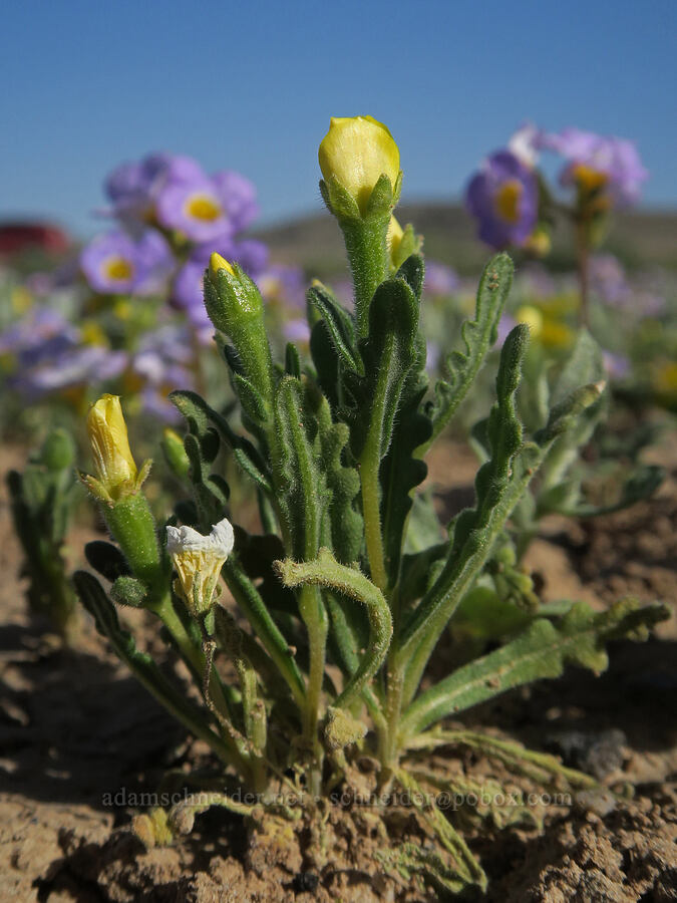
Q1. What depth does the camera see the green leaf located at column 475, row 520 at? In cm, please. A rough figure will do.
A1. 16

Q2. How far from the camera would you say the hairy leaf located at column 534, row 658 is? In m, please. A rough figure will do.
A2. 0.18

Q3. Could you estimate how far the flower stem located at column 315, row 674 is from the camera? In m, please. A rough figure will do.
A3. 0.17

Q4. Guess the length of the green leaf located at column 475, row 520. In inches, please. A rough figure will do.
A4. 2

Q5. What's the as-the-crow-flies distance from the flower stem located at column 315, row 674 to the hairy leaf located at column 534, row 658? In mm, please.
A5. 36

